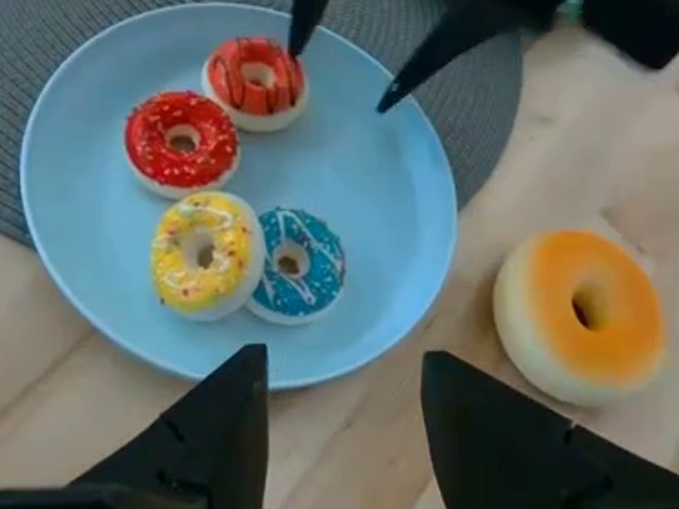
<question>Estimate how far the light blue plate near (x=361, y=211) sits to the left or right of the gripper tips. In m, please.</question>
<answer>right by 0.018m</answer>
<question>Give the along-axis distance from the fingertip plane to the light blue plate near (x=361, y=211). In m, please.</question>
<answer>0.173m</answer>
